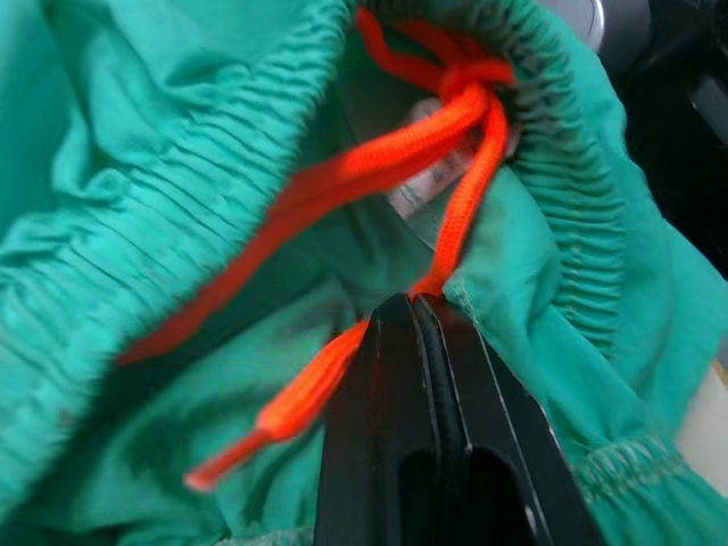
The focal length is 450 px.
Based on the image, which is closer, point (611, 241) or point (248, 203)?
point (248, 203)

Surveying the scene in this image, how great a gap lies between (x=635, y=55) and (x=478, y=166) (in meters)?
0.244

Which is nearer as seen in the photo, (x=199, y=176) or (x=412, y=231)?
(x=199, y=176)

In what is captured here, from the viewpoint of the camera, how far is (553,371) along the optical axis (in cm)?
9.4

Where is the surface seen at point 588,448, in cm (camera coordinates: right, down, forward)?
(4.5, 3.5, 8.7)

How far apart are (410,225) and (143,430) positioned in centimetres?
7.0

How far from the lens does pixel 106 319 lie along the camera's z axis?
65 millimetres

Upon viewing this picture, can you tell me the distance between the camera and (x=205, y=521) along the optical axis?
0.087m

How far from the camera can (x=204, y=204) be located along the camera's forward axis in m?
0.067

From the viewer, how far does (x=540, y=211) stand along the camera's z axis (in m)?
0.094

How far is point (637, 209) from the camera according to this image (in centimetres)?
9.7

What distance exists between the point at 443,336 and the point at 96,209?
2.43 inches

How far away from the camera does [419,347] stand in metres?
0.073

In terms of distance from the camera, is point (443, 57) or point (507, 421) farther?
point (443, 57)

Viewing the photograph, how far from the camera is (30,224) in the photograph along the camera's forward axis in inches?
2.88

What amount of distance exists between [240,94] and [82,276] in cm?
3.7

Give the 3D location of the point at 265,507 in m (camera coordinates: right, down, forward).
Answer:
(-0.019, 0.047, 0.087)

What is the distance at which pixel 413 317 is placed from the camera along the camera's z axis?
0.260ft

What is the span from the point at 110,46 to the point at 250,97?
0.128 ft

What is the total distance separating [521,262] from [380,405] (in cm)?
4.4

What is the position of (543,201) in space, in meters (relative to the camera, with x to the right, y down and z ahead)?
(0.039, -0.015, 0.095)
